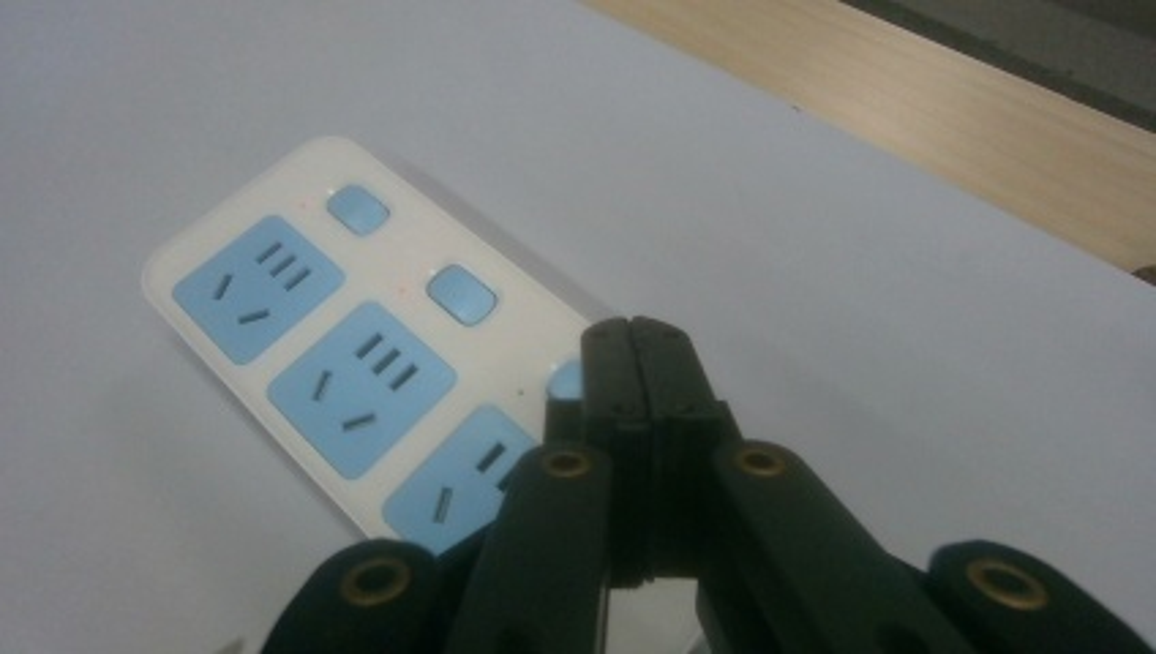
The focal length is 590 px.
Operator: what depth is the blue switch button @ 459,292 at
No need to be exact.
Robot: 0.15 m
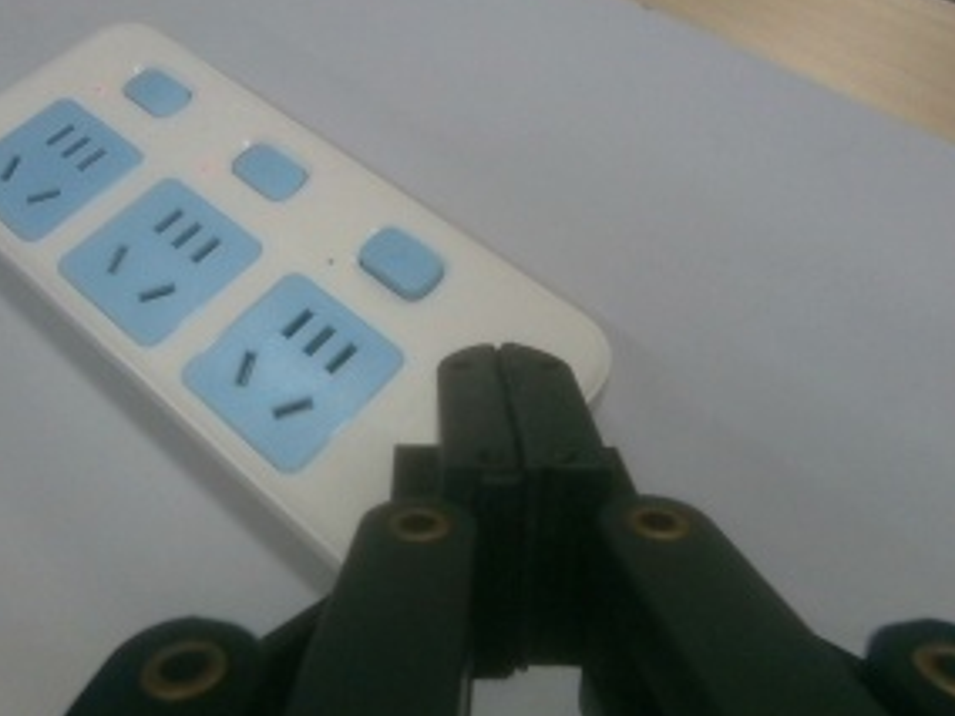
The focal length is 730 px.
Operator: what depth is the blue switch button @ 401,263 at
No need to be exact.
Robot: 0.16 m
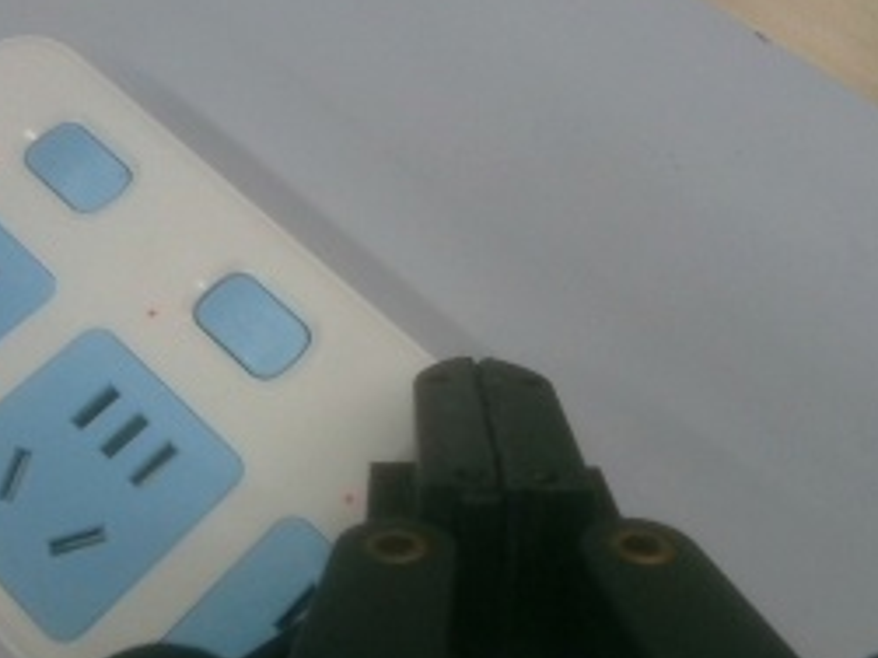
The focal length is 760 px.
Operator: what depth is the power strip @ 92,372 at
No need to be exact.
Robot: 0.11 m
